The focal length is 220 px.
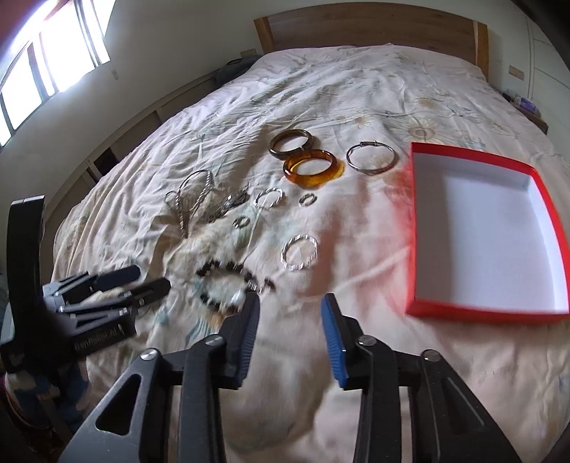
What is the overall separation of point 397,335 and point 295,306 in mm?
90

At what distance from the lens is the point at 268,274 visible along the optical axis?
0.688ft

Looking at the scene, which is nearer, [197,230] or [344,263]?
[344,263]

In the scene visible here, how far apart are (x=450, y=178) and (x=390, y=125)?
0.520ft

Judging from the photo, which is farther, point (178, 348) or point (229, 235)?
point (229, 235)

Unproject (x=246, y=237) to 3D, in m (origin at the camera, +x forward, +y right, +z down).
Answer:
(0.247, -0.050, -0.006)

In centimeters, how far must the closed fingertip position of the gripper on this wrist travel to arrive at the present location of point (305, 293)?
6.2

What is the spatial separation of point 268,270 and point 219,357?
14.3 centimetres

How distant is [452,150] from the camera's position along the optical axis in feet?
0.668

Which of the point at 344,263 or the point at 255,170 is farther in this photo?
the point at 255,170

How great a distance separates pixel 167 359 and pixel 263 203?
0.230 m

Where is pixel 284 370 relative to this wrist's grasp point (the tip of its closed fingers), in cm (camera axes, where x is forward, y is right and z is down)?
(1.9, -0.6, 6.2)

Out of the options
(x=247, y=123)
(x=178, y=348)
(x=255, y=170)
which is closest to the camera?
(x=178, y=348)

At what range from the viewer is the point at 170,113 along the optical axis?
1.297 meters

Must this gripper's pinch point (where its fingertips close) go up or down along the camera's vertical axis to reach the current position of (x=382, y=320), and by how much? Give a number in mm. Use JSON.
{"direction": "down", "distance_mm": 27}

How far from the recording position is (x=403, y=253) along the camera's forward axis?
7.61 inches

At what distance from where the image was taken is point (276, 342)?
16.3cm

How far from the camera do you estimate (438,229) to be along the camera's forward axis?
19.3 cm

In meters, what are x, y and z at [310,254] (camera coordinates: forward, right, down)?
(0.210, 0.019, 0.011)

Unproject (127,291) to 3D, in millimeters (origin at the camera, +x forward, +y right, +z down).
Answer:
(132, -125, 38)

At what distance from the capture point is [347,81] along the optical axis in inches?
21.15

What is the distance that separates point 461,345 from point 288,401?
0.478 feet

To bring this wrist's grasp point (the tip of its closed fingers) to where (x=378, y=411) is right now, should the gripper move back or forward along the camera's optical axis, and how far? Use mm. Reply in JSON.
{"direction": "back", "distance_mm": 87}

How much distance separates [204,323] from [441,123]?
1.669 ft

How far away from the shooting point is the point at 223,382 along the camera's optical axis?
62mm

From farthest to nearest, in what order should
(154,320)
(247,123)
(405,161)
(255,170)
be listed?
(247,123) → (255,170) → (405,161) → (154,320)

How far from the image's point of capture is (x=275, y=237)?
238 mm
